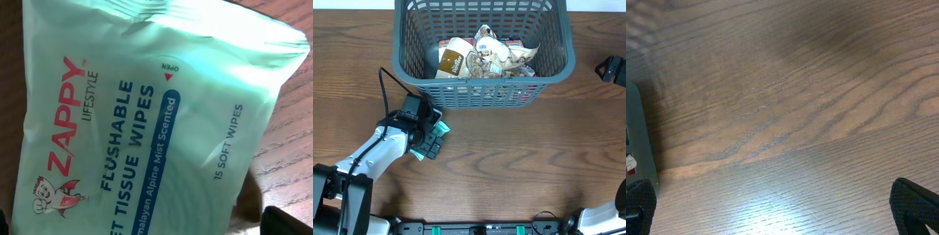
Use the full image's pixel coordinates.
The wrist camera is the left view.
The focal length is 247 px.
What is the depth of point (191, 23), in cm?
7.2
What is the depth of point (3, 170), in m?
0.097
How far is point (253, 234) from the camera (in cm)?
10.1
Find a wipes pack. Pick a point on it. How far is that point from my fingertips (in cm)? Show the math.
Where the fingertips would meet: at (120, 223), depth: about 9.5 cm
Wipes pack: at (143, 144), depth: about 7.0 cm
Forward = object depth - fingertip depth = 7.0 - 9.5 = -2.5 cm
Right of the fingertips: about 0.7 cm
Down from the fingertips: about -3.2 cm
Distance = sqrt(forward^2 + right^2 + down^2) = sqrt((-2.5)^2 + 0.7^2 + (-3.2)^2) = 4.1 cm
